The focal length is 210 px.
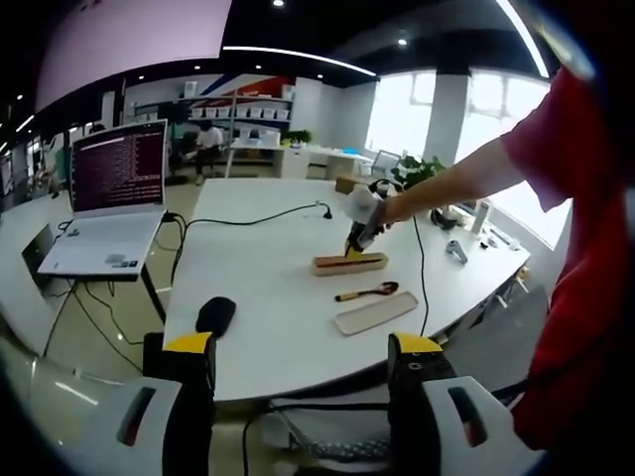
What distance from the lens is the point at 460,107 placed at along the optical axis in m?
1.93

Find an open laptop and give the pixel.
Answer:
(109, 198)

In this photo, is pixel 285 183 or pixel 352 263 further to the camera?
pixel 285 183

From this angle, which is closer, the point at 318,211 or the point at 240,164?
the point at 318,211

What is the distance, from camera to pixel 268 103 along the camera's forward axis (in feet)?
15.09

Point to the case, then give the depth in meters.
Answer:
(348, 263), 0.576 meters

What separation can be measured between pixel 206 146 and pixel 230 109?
1908mm

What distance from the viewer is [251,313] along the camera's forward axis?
39.6cm

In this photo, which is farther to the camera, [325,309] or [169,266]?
[169,266]

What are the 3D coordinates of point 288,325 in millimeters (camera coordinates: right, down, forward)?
(-44, 166, 385)

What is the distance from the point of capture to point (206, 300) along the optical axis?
39.6cm

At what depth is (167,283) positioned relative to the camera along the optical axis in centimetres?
142.6

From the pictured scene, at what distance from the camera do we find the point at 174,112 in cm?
301.7

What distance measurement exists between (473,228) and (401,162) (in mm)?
664

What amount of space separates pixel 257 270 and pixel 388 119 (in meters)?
4.34

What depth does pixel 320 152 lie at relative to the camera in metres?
3.21

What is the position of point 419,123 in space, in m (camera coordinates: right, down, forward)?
(1.877, -2.030, 2.873)

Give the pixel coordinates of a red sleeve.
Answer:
(566, 149)

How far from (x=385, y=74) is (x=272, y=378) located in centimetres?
514.4

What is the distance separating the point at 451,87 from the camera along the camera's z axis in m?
1.94
